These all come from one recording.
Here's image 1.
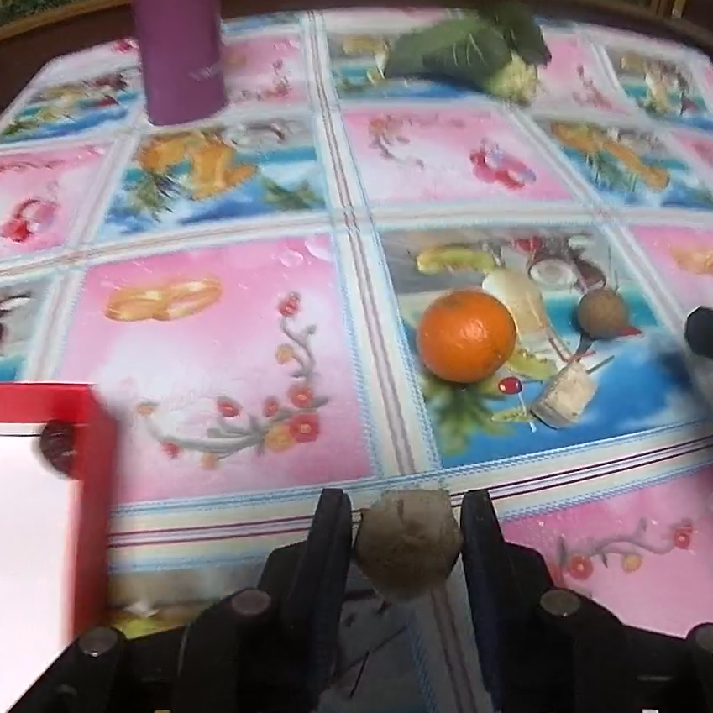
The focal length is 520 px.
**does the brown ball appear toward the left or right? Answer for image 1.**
Right.

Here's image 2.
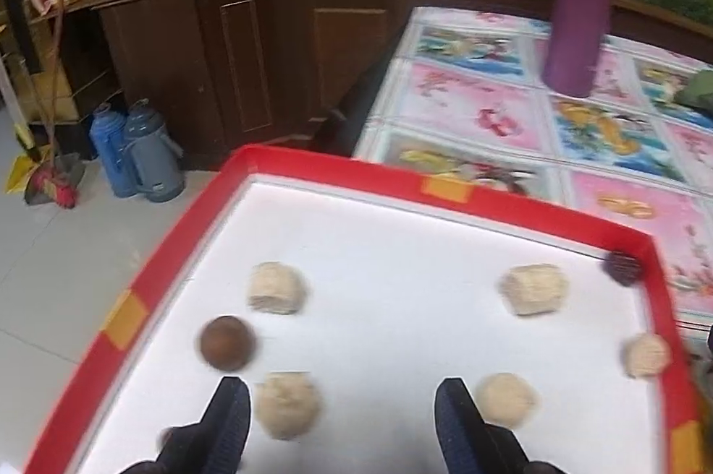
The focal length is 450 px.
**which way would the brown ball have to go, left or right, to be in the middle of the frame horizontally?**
Right.

